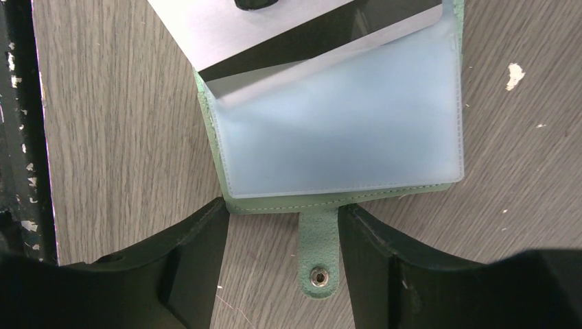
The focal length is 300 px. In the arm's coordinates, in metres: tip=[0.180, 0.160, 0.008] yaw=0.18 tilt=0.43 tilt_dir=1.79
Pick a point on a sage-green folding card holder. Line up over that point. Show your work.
Sage-green folding card holder: pixel (343, 124)
Where the gripper would land: (281, 204)
Offset right in the picture ≈ 0.025 m
Offset up in the picture ≈ 0.047 m
Picture right, in the arm's axes = (cos(yaw), sin(yaw)) = (cos(0.18), sin(0.18)) = (0.984, 0.179)
Picture up, in the arm's axes = (-sin(yaw), cos(yaw)) = (-0.179, 0.984)
Move = offset right × picture right + offset up × picture up = 0.025 × (0.984, 0.179) + 0.047 × (-0.179, 0.984) = (0.016, 0.051) m
Goal = tip + move = (0.180, 0.160) + (0.016, 0.051) = (0.196, 0.211) m
Distance to move = √(0.016² + 0.051²) = 0.053 m
Lined up already (within 0.02 m)? 0.053 ≥ 0.02, so no
